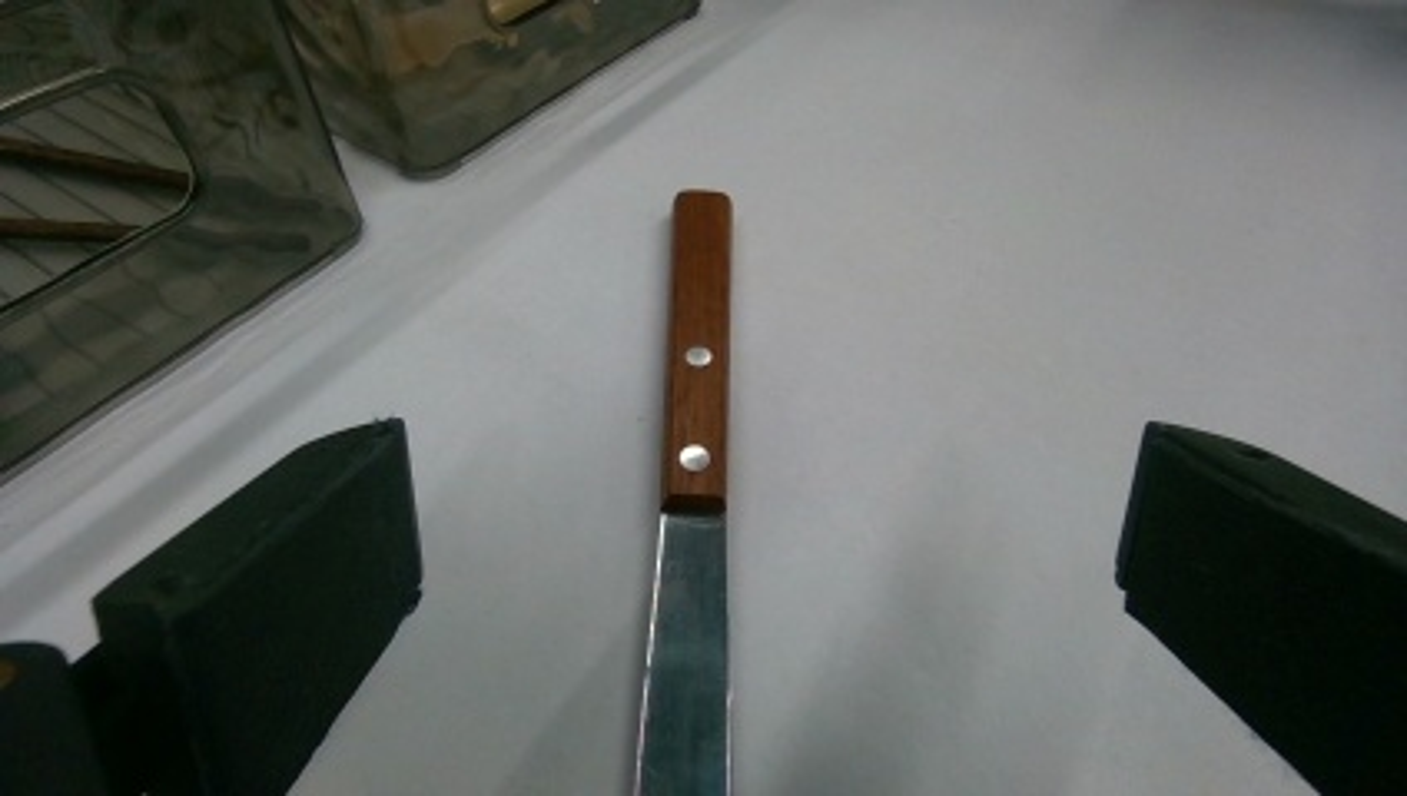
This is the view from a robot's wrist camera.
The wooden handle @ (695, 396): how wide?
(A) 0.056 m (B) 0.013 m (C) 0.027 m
B

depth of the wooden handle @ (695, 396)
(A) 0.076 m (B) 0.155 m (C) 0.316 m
B

